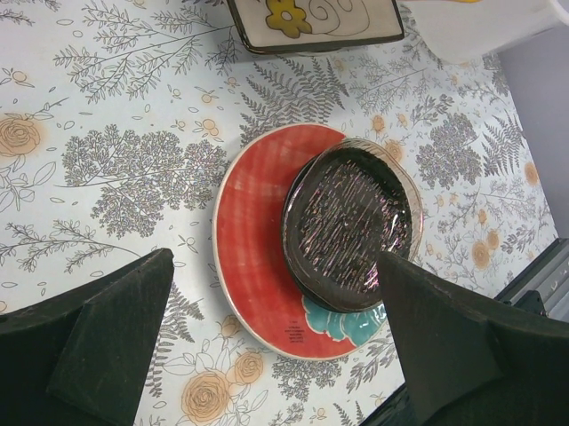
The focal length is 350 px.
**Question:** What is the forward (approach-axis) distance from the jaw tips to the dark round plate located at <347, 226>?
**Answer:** I'd say 11.6 centimetres.

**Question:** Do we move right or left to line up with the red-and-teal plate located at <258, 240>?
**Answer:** Hmm, left.

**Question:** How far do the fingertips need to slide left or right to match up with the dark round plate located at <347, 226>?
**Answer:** Approximately 6.4 centimetres right.

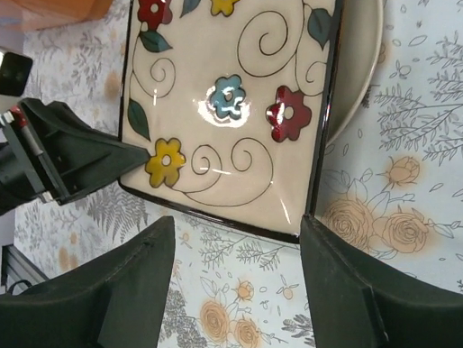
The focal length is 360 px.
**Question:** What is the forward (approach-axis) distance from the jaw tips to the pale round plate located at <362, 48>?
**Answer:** I'd say 14.0 centimetres.

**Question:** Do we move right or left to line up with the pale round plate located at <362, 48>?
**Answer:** Hmm, right.

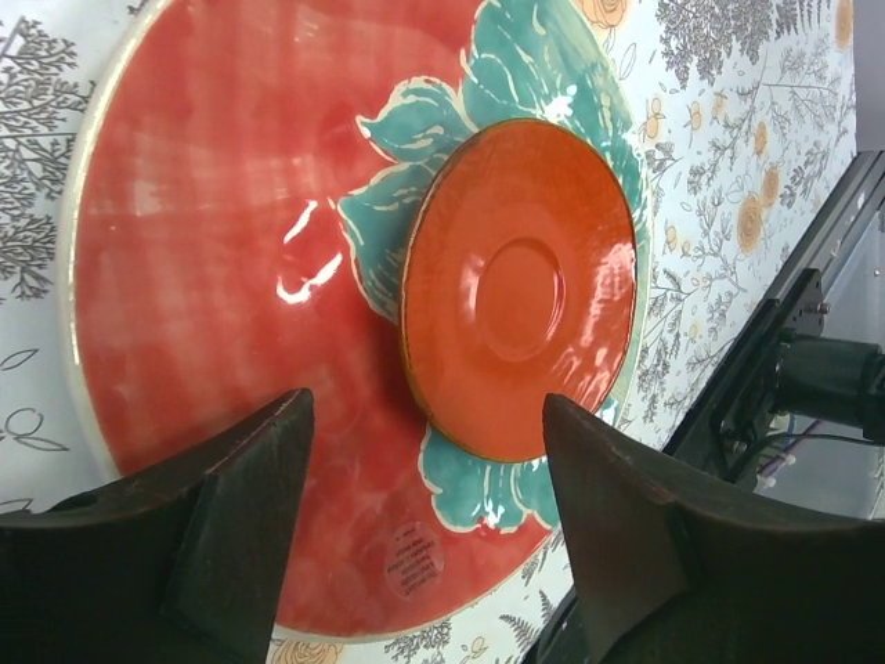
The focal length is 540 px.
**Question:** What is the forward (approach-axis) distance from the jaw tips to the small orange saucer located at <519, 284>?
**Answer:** I'd say 5.5 centimetres.

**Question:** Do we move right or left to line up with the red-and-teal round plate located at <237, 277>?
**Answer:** Hmm, left.

